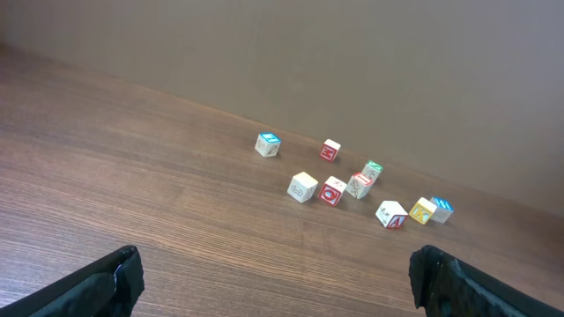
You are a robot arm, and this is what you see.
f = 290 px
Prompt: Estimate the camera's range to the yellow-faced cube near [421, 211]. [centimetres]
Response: 47.8 centimetres.

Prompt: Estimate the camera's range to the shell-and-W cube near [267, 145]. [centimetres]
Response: 49.7 centimetres.

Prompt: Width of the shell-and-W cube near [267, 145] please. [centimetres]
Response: 4.0 centimetres.

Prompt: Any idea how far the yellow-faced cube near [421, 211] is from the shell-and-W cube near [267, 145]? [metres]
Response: 0.283 metres.

